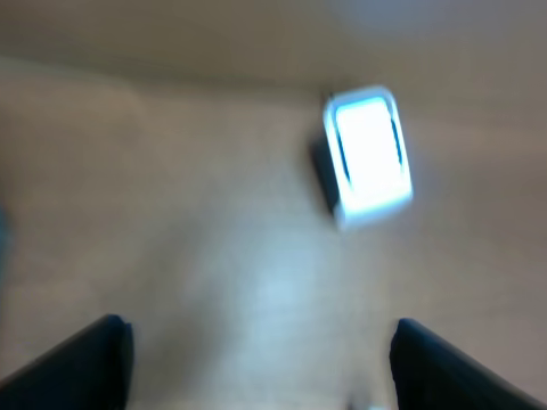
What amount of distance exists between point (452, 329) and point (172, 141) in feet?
1.355

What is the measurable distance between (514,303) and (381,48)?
1.171 feet

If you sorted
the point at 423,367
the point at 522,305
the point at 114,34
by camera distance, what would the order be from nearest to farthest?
the point at 423,367
the point at 114,34
the point at 522,305

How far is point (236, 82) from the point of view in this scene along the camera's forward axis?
1.597 feet

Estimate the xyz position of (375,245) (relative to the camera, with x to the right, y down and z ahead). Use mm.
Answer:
(126, 50, 466)

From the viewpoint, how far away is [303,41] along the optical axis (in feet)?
1.370

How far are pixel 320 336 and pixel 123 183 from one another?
0.960 ft

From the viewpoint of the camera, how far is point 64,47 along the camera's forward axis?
1.412ft

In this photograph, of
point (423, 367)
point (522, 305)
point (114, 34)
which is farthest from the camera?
point (522, 305)

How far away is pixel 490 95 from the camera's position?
0.520 metres

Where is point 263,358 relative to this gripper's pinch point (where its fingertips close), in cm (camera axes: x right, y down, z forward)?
(-0.6, 13.8, 31.9)

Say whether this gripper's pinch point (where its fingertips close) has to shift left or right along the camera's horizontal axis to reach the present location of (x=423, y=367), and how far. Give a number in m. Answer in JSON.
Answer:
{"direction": "right", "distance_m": 0.036}

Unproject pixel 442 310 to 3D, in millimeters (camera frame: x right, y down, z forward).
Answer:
(206, 129, 461)

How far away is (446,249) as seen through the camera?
480mm

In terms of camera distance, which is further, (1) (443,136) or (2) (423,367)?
(1) (443,136)

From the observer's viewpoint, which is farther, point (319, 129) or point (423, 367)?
point (319, 129)

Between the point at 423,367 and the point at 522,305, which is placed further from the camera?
the point at 522,305

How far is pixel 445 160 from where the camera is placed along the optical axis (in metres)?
0.510

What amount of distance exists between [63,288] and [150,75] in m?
0.280

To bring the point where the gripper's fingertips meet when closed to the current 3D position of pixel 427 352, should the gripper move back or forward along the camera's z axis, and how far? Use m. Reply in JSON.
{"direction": "back", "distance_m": 0.019}

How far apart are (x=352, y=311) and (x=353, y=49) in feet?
1.002

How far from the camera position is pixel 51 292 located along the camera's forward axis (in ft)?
1.288

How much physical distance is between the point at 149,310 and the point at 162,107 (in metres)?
0.248

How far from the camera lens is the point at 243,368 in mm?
408

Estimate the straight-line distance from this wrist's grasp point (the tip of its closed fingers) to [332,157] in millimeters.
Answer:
328

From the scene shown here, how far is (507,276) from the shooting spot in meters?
0.486

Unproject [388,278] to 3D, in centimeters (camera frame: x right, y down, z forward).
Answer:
(13.9, 9.0, 45.9)
